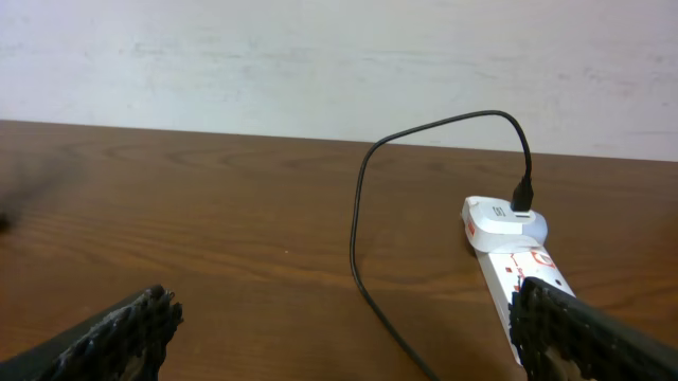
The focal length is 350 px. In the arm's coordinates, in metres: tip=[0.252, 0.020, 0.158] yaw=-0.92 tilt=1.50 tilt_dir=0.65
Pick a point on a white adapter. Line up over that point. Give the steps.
White adapter: pixel (506, 233)
Going straight down, the gripper lands: below the picture
Gap right in the picture ≈ 0.162 m
Gap up in the picture ≈ 0.202 m
Picture right, in the arm's axes = (cos(yaw), sin(yaw)) = (cos(-0.92), sin(-0.92)) = (0.606, -0.796)
Picture up, in the arm's axes = (-sin(yaw), cos(yaw)) = (0.796, 0.606)
Move = gap right × picture right + gap up × picture up = 0.162 × (0.606, -0.796) + 0.202 × (0.796, 0.606) = (0.259, -0.007) m
New position = tip + move = (0.252, 0.020) + (0.259, -0.007) = (0.511, 0.013) m
Length of the move = √(0.259² + (-0.007)²) = 0.259 m
Lined up already (within 0.02 m)? 0.259 ≥ 0.02, so no
